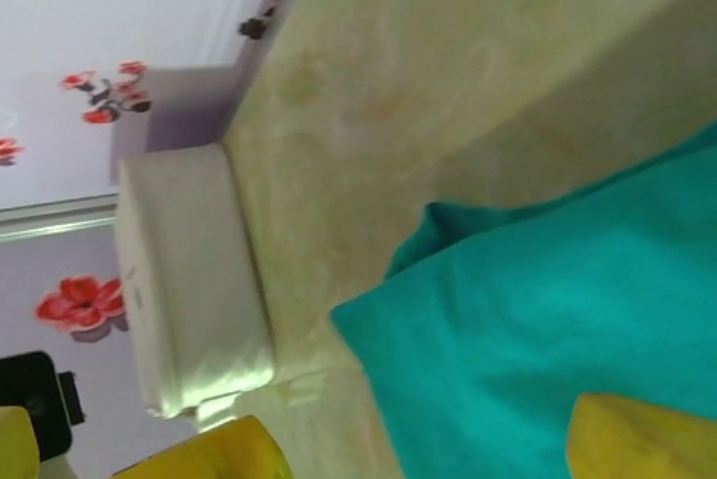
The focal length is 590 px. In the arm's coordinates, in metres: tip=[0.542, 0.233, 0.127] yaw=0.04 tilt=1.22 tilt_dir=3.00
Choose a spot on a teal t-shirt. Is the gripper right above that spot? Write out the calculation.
Teal t-shirt: at (590, 303)
Going straight down, the gripper lands at: (659, 334)
Offset right in the image ≈ -0.013 m
Offset up in the image ≈ 0.003 m
Image right, in the arm's axes = (cos(yaw), sin(yaw)) = (cos(0.04), sin(0.04)) = (0.999, 0.040)
Image up, in the arm's axes = (-sin(yaw), cos(yaw)) = (-0.040, 0.999)
Move = offset right * image right + offset up * image up = -0.013 * (0.999, 0.040) + 0.003 * (-0.040, 0.999) = (-0.013, 0.002) m
New position = tip + move = (0.542, 0.233) + (-0.013, 0.002) = (0.529, 0.235) m
Distance to move = sqrt((-0.013)^2 + 0.002^2) = 0.013 m
Lined up (within 0.02 m)? 0.013 < 0.02, so yes
